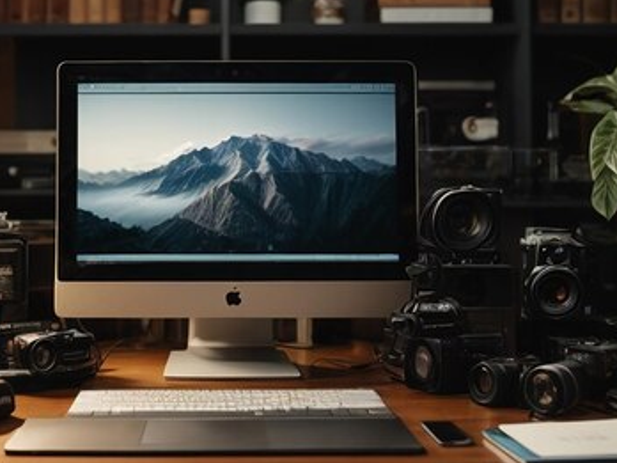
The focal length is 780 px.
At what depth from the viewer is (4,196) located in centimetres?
238

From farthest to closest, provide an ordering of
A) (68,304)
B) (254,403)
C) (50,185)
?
(50,185), (68,304), (254,403)

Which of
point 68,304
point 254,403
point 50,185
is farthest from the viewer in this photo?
point 50,185

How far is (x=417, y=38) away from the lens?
2620mm

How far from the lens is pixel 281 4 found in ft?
8.38

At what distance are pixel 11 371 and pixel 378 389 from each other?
59 cm

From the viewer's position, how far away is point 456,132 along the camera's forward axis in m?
2.60

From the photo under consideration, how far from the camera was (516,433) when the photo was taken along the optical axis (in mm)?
985

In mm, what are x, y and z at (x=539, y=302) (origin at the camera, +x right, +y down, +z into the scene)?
(380, 117, 1344)

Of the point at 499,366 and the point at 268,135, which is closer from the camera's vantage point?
the point at 499,366

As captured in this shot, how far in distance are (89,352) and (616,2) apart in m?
2.09

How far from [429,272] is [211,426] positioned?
1.58ft

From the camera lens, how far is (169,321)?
1633 mm

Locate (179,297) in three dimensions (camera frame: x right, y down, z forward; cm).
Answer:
(-23, 12, 136)

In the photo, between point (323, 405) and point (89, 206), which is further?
point (89, 206)

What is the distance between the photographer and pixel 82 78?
53.4 inches

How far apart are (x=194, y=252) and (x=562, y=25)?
1667mm

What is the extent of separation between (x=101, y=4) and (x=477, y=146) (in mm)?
1285

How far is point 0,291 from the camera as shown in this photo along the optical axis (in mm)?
1417

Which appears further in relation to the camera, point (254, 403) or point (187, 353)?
point (187, 353)

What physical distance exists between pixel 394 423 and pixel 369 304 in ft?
1.24

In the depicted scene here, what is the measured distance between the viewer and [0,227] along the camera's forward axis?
1427mm

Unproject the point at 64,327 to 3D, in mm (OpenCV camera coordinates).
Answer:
(-475, 187, 1481)
